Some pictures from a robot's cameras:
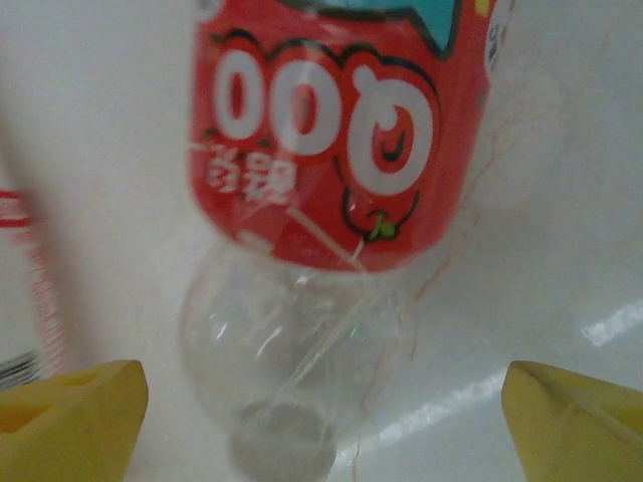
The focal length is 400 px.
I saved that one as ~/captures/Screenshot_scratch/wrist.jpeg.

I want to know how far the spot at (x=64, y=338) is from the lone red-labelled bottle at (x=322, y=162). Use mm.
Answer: 165 mm
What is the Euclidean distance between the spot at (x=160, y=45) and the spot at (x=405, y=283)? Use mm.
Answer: 109 mm
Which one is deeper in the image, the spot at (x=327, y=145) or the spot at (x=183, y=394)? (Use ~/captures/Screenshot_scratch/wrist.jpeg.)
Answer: the spot at (x=183, y=394)
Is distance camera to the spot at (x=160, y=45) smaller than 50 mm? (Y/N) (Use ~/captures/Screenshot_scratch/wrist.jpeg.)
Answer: N
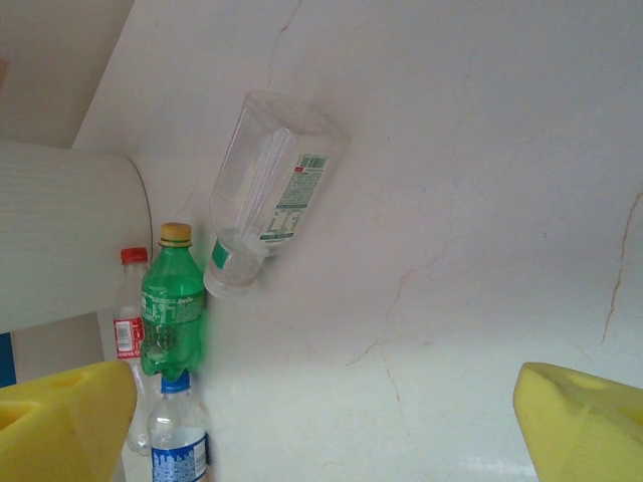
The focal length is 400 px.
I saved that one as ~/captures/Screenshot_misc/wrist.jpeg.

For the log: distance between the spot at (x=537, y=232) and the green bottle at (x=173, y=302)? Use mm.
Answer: 332 mm
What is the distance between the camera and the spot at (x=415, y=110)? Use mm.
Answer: 226 mm
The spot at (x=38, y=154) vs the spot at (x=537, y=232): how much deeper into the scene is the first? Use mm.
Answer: 282 mm
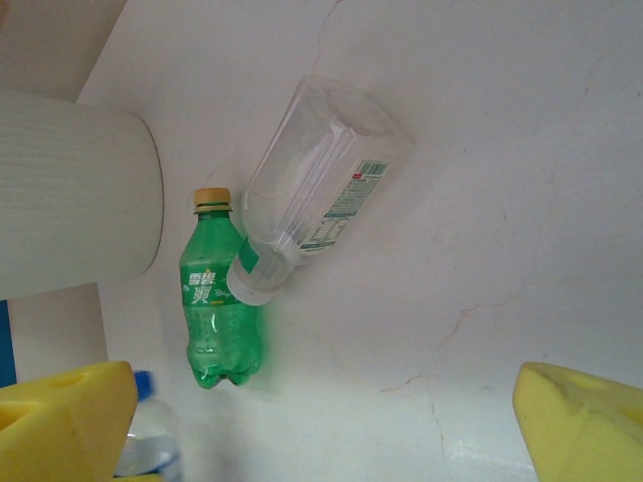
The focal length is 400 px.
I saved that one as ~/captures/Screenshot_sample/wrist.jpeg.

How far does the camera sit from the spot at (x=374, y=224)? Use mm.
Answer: 250 mm
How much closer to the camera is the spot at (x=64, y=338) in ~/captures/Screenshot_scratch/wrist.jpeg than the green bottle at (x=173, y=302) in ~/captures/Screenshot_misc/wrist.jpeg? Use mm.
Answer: 224 mm
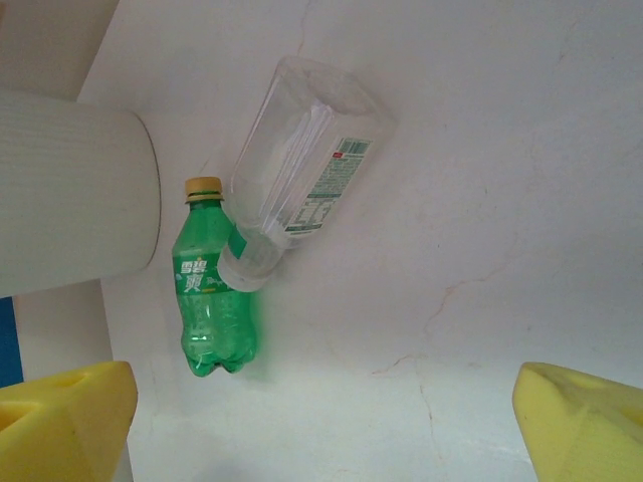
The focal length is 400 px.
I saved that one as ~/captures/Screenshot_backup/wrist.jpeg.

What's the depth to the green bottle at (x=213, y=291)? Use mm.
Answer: 308 mm
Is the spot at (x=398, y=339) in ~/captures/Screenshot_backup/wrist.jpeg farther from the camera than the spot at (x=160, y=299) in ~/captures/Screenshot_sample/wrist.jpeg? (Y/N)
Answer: N
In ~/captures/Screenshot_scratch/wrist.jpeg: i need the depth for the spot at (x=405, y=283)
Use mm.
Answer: 127 mm
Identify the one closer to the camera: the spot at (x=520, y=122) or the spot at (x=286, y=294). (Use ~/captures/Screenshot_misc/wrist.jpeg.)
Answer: the spot at (x=520, y=122)
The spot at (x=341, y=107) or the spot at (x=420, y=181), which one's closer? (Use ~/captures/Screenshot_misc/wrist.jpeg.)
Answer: the spot at (x=420, y=181)
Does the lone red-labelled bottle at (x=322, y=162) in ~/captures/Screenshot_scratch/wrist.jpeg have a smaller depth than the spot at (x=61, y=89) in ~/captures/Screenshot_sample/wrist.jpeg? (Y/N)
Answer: Y
